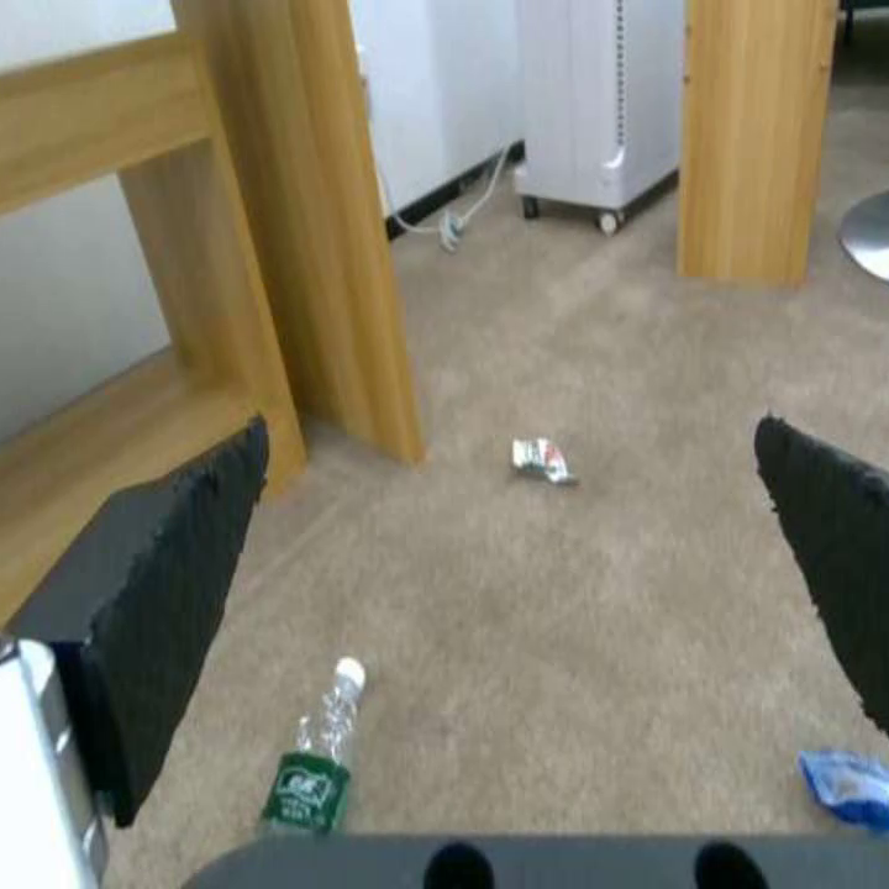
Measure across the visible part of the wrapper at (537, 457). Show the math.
Physical size ≈ 7.8 cm
Edges: (512, 449), (568, 467)
Apparent size = √((568 - 512)² + (467 - 449)²) = 59 px
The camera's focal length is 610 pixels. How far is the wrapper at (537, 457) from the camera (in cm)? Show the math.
Depth = focal length × physical size / apparent size = 610 × 7.8 / 59 = 80.6 cm
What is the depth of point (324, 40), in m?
0.648
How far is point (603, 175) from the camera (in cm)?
133.2
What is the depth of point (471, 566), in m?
0.716
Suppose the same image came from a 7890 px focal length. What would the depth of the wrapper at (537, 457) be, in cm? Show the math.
Depth = focal length × physical size / apparent size = 7890 × 7.8 / 59 = 1043.1 cm
